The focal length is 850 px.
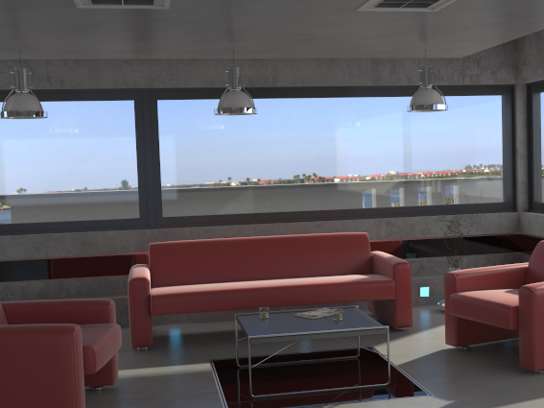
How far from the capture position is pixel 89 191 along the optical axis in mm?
9246

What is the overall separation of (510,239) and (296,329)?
14.7ft

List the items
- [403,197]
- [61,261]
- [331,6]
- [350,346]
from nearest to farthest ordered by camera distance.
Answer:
[331,6] → [350,346] → [61,261] → [403,197]

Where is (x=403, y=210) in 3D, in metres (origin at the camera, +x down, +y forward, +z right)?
(0.08, 9.69, 1.51)

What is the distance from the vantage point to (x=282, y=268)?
8.52m

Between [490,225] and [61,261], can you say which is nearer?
[61,261]

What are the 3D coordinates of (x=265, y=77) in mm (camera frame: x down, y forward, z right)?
(-1373, 9305, -67)

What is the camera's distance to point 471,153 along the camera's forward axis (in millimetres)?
9825

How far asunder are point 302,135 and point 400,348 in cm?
311

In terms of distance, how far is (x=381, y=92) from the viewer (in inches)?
378

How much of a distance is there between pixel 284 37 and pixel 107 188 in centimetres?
320

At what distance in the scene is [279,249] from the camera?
8574 mm

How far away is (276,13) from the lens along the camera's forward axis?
5.81 meters

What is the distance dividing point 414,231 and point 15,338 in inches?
211

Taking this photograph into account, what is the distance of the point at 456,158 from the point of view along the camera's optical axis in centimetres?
980

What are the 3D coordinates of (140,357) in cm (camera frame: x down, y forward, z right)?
(132, 741, -112)

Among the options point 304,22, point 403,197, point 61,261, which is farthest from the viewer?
point 403,197

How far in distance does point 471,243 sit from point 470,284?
8.99ft

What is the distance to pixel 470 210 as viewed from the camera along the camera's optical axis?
32.1 ft

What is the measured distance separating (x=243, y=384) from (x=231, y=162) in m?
3.58

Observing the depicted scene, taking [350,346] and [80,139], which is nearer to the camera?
[350,346]

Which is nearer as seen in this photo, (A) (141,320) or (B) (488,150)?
(A) (141,320)

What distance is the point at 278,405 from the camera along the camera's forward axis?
18.9 ft
